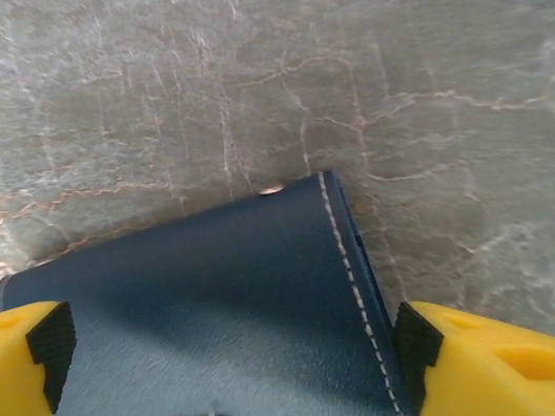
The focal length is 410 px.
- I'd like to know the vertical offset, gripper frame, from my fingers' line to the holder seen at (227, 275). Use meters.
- Up by 0.003 m
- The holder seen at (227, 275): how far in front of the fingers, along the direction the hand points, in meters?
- About 0.011 m
